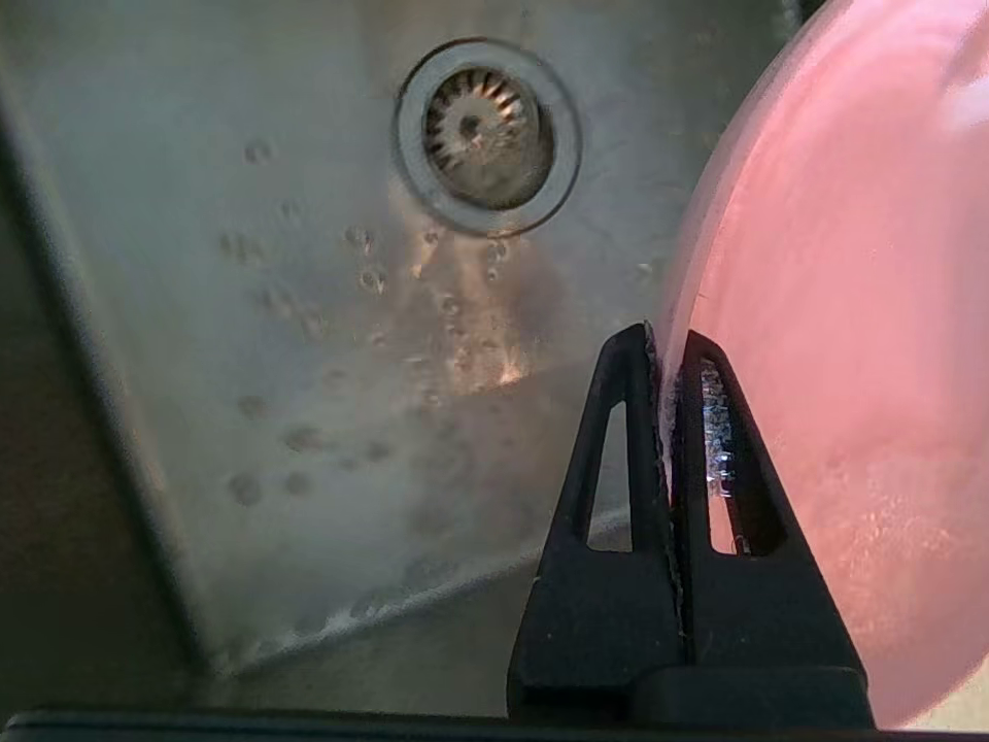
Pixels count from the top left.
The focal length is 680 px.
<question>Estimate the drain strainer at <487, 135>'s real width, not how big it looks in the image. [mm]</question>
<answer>The width across the drain strainer at <487, 135> works out to 115 mm.</answer>
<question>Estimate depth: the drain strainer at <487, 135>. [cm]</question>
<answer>Looking through the camera, the drain strainer at <487, 135> is about 41.8 cm away.</answer>
